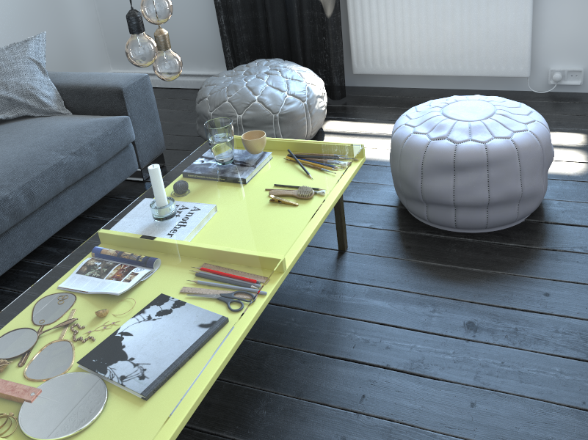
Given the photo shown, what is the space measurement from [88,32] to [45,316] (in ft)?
27.2

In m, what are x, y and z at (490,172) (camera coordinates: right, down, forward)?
(0.68, -0.16, 2.23)

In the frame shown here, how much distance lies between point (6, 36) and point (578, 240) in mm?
3157

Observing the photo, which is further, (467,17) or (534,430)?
(467,17)

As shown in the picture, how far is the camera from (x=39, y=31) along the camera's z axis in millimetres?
3814

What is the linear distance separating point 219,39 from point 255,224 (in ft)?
25.1

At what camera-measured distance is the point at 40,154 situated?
2.53 meters

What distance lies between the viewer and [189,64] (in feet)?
13.7

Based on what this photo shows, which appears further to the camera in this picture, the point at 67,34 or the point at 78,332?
the point at 78,332

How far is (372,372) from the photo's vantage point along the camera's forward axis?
187 centimetres

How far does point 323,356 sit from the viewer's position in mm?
1956

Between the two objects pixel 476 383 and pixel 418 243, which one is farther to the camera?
pixel 418 243

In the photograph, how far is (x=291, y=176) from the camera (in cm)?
1156

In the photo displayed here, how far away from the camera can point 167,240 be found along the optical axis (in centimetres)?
654

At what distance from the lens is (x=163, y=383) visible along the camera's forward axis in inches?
425

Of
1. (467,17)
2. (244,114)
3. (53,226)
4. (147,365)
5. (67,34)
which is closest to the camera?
(53,226)

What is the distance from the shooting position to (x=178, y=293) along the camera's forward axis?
11.4 meters

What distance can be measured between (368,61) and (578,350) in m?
2.28

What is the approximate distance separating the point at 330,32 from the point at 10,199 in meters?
1.94

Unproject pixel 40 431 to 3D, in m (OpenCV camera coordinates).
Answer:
(-3.98, 3.29, 10.54)

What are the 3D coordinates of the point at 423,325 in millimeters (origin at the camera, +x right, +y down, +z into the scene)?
(392, 316, 2010)

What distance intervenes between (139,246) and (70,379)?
2466 millimetres

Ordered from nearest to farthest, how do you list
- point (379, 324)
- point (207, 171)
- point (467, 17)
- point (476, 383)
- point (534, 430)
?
point (534, 430), point (476, 383), point (379, 324), point (467, 17), point (207, 171)
